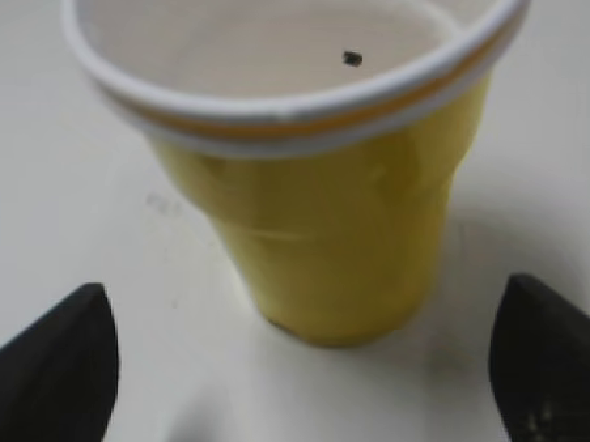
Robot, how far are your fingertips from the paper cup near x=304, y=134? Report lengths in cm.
5.4 centimeters
